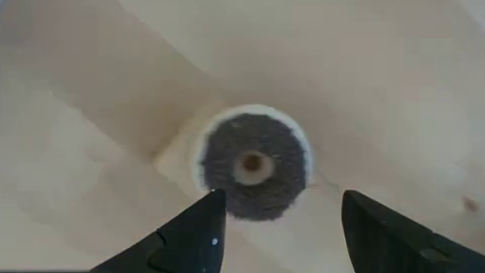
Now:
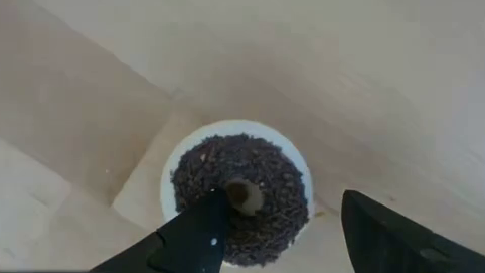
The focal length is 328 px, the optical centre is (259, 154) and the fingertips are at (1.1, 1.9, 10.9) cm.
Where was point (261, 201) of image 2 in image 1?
[272, 169]
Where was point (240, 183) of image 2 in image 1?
[256, 155]
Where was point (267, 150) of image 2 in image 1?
[280, 130]
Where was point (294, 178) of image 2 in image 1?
[298, 154]
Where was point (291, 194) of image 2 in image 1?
[295, 166]
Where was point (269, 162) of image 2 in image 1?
[280, 140]
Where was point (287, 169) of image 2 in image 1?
[293, 146]
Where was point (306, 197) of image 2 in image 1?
[306, 170]
